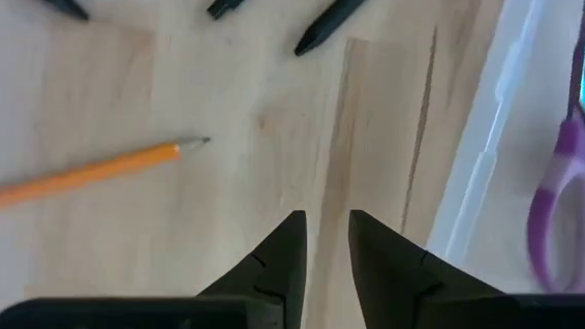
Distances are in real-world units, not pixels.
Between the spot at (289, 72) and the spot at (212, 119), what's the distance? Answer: 43 millimetres.
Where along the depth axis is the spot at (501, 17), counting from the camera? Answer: 167 millimetres.
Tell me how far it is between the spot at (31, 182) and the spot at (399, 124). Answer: 175 millimetres.
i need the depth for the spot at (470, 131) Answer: 170 millimetres.
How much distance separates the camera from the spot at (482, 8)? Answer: 167 millimetres.
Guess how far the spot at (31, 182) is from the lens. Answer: 156 millimetres.
